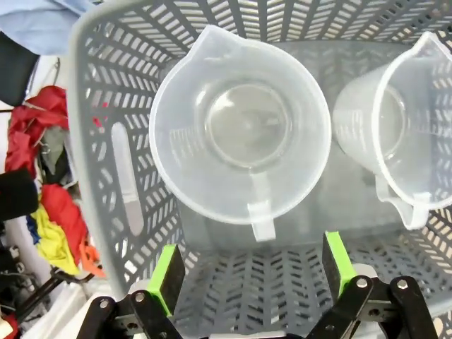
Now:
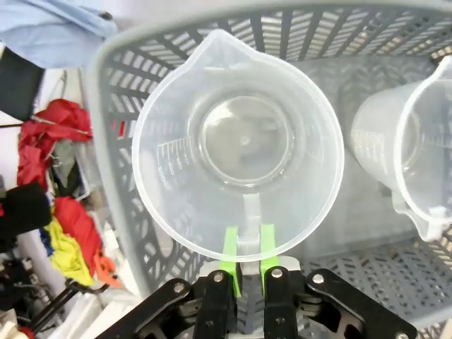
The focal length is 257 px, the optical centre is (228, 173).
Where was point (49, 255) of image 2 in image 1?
[35, 243]
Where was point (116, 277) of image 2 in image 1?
[101, 267]
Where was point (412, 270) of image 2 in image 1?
[397, 264]
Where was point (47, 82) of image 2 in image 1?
[41, 69]
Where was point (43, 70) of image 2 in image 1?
[37, 56]
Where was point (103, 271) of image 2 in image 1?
[88, 260]
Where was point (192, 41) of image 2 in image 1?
[170, 14]
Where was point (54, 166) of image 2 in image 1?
[43, 153]
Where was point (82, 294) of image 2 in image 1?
[68, 283]
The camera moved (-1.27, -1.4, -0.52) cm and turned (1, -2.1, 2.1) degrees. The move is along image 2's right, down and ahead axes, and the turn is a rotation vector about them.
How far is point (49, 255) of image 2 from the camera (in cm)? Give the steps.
Same point in image 1: (35, 243)
Lens distortion: too large to triangulate
Depth ≈ 117.7 cm
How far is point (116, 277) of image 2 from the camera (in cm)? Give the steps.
Same point in image 1: (101, 267)
Lens distortion: too large to triangulate
Depth ≈ 126.5 cm
